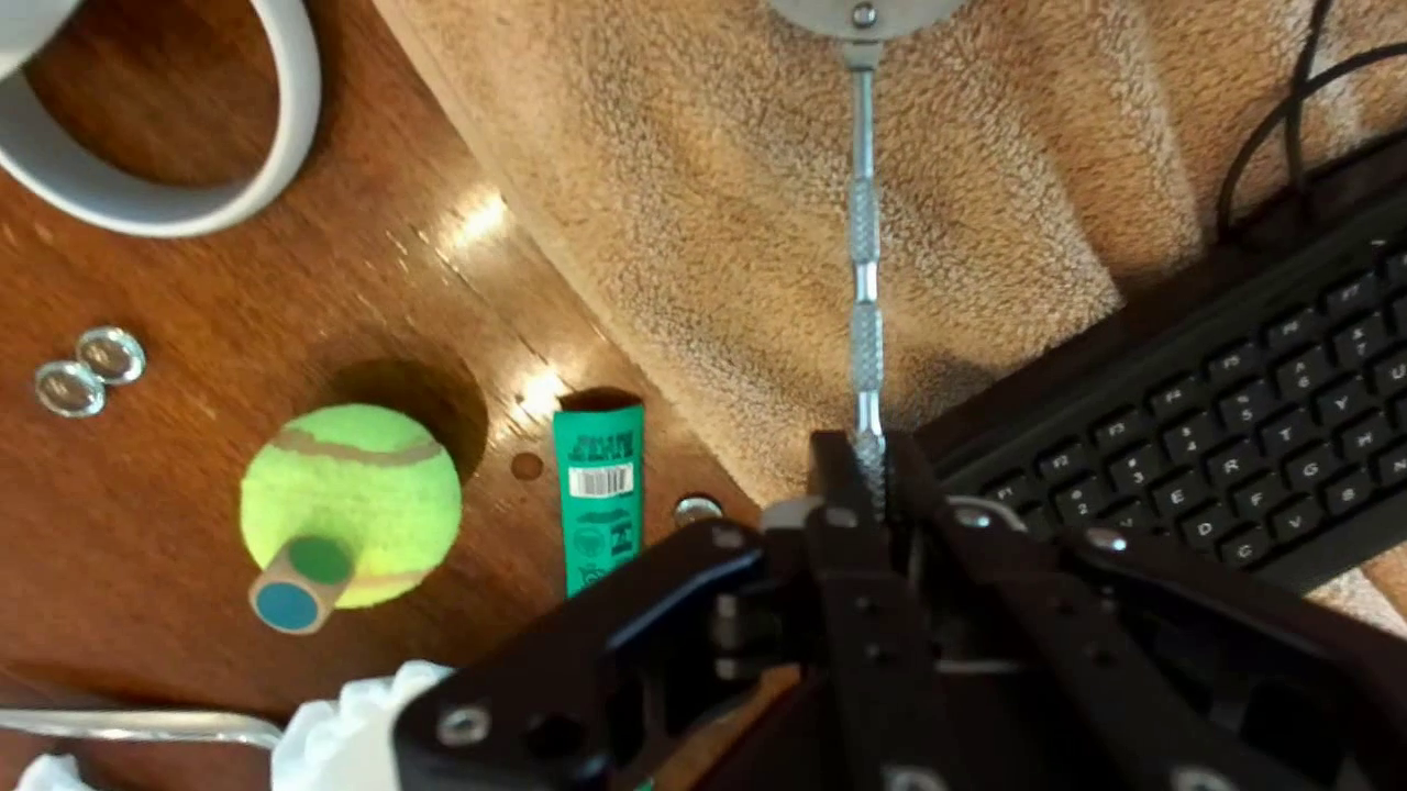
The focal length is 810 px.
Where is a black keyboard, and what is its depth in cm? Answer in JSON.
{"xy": [1199, 430], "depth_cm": 24.9}
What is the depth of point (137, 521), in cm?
29.3
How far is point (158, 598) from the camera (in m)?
0.31
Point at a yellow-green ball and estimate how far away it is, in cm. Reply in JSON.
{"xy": [349, 479], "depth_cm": 23.3}
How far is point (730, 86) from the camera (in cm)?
23.6
